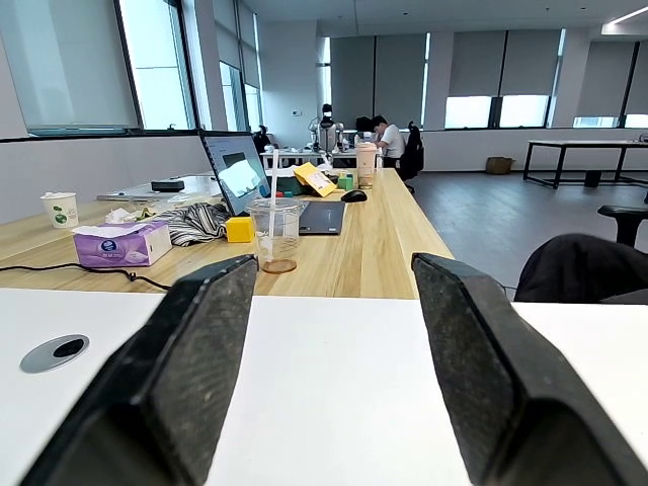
From where the camera is, is point 310,437 the more distant one compared to point 350,269?
[1] No [2] Yes
1

From where the camera is, is point 469,471 the more distant one compared to the wooden desk near 334,258?
[1] Yes [2] No
2

From where the camera is, is point 225,411 the more distant one compared to point 215,232?
[1] Yes [2] No
2

From where the camera is, is point 231,369 the more distant one compared to point 483,323?
[1] Yes [2] No
1

Any idea how far point 215,232 is from the wooden desk near 334,258?
[1] 31 centimetres [2] 64 centimetres
1

